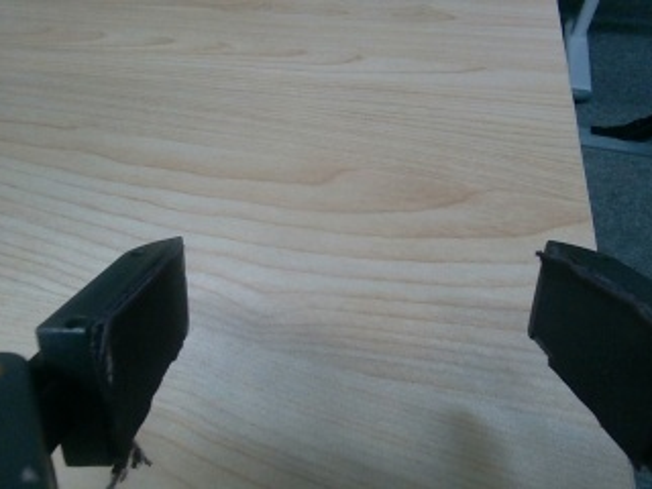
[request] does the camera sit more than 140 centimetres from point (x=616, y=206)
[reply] no
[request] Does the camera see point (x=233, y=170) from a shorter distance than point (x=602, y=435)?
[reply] no
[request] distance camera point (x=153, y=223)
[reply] 16.6 centimetres
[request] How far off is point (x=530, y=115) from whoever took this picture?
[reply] 20.5 centimetres
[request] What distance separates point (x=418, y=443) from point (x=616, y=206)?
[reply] 109.0 centimetres
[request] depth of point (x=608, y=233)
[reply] 94.6 centimetres
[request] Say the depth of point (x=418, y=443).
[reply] 11.2 centimetres
